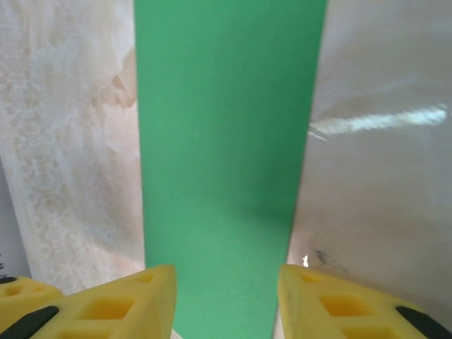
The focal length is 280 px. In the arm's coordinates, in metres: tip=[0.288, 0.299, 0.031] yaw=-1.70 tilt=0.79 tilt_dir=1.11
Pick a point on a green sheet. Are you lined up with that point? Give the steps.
Green sheet: at (227, 67)
Where the gripper would land if lowered straight down: (265, 254)
Error right in the picture: about -0.017 m
Error up in the picture: about 0.071 m
Picture right, in the arm's axes = (cos(yaw), sin(yaw)) = (cos(-1.70), sin(-1.70)) = (-0.129, -0.992)
Picture up, in the arm's axes = (-sin(yaw), cos(yaw)) = (0.992, -0.129)
Move = error right * picture right + error up * picture up = -0.017 * (-0.129, -0.992) + 0.071 * (0.992, -0.129) = (0.073, 0.008) m
Goal = tip + move = (0.288, 0.299) + (0.073, 0.008) = (0.361, 0.307) m
Length of the move = sqrt(0.073^2 + 0.008^2) = 0.073 m
Lined up (within 0.02 m)? 0.073 >= 0.02, so no
